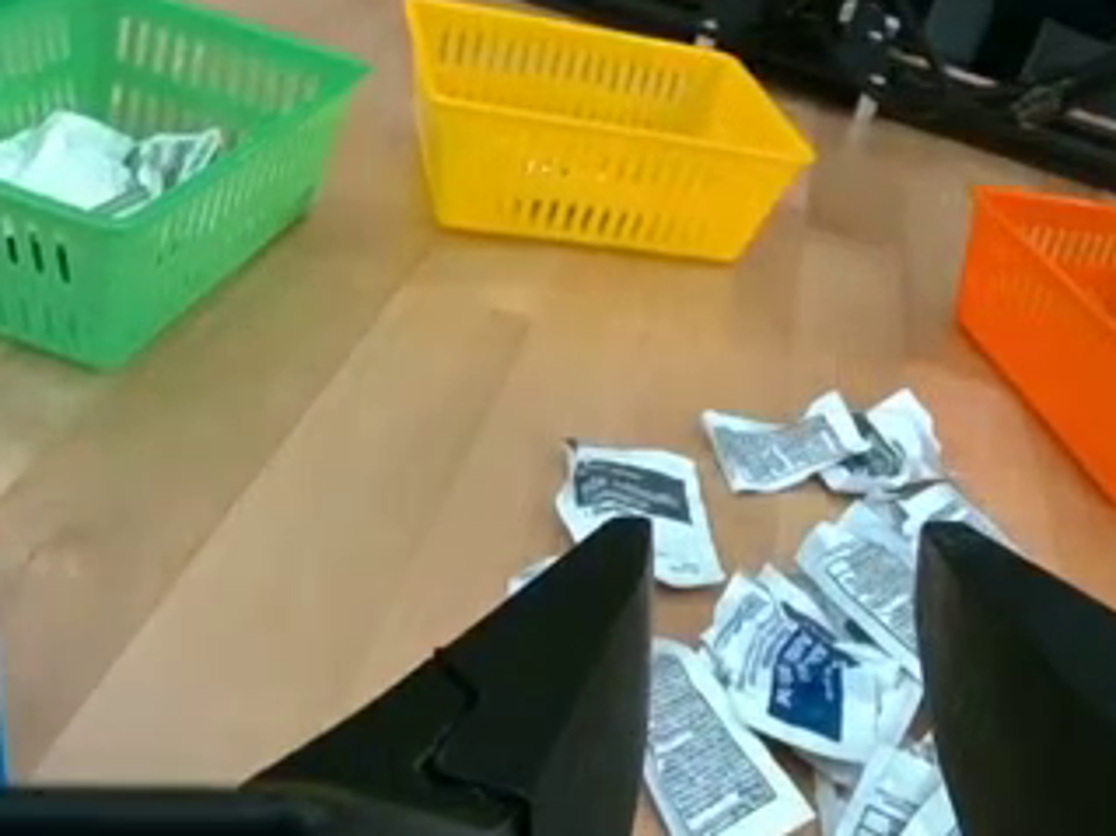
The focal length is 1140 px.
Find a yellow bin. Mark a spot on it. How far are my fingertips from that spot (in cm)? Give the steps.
Where the fingertips would meet: at (772, 579), depth ≈ 11.0 cm
Yellow bin: at (606, 138), depth ≈ 40.8 cm
Forward = object depth - fingertip depth = 40.8 - 11.0 = 29.8 cm
Right of the fingertips ≈ -3.2 cm
Down from the fingertips ≈ -10.6 cm
Total distance = √(forward² + right² + down²) = √(29.8² + (-3.2)² + (-10.6)²) = 31.8 cm
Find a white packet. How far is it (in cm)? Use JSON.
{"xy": [722, 792], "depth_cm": 24.2}
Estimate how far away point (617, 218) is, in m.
0.439
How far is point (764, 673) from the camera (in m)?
0.270
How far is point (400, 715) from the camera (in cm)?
6.8
